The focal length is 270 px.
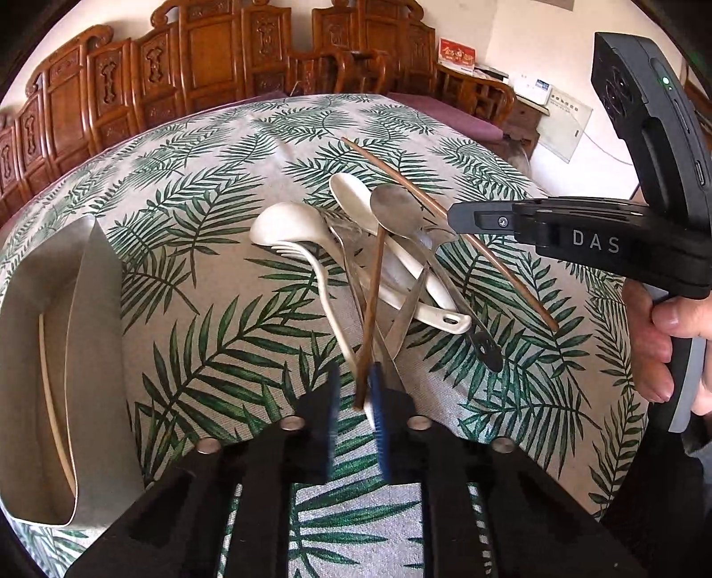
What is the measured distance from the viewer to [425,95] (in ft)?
3.769

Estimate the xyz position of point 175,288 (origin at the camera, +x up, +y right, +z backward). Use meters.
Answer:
(0.010, -0.124, -0.159)

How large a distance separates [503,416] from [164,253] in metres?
0.263

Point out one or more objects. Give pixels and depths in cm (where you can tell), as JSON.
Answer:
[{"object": "metal spoon", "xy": [396, 209], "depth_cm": 20.2}, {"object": "white fork", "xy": [311, 262], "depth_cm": 17.2}, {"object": "brown chopstick", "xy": [372, 302], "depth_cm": 15.7}, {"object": "grey organiser tray", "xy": [88, 311]}]

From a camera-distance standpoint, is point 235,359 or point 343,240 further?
point 343,240

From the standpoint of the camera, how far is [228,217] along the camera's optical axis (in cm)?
20.6

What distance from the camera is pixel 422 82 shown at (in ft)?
3.568

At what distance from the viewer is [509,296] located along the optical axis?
0.187 meters

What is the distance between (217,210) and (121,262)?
99mm

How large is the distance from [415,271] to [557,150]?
174.0 centimetres

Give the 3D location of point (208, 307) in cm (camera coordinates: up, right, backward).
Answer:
(-0.3, -9.2, -15.4)

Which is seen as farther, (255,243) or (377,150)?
(377,150)

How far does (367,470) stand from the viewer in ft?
0.366

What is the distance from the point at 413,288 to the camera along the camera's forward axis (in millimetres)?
171

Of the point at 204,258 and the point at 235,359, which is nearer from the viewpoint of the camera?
the point at 235,359

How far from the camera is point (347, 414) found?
0.419 feet

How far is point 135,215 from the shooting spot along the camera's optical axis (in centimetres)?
20.2

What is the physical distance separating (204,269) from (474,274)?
19.8 cm
